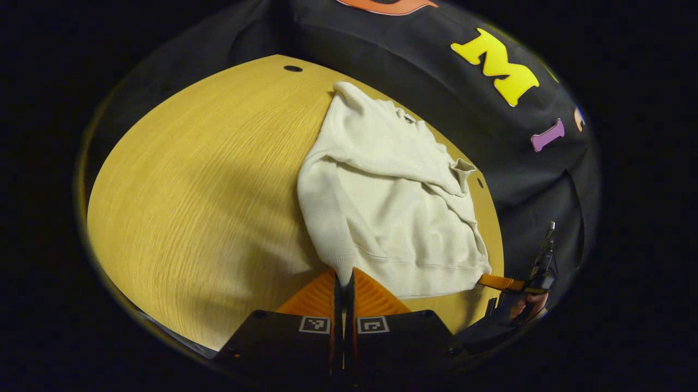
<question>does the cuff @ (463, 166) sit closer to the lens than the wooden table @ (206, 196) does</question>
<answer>No</answer>
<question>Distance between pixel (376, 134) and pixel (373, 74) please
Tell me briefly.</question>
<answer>Estimated: 0.388 m.</answer>
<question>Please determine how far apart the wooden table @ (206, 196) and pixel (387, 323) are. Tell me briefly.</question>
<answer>I'd say 0.189 m.</answer>
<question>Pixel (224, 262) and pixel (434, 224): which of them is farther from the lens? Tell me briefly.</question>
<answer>It would be pixel (434, 224).</answer>
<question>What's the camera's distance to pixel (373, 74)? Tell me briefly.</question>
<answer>0.438 m from the camera.</answer>
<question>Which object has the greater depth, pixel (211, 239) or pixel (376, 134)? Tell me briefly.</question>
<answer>I'd go with pixel (376, 134).</answer>
